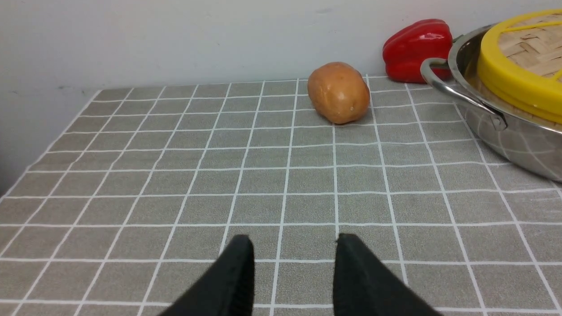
The camera is separated from the point at x=98, y=50 by 0.557 metres.
The point at x=53, y=41 appears at a camera distance of 0.551 metres.
The scene depth at the point at x=299, y=60 is 0.557 metres.
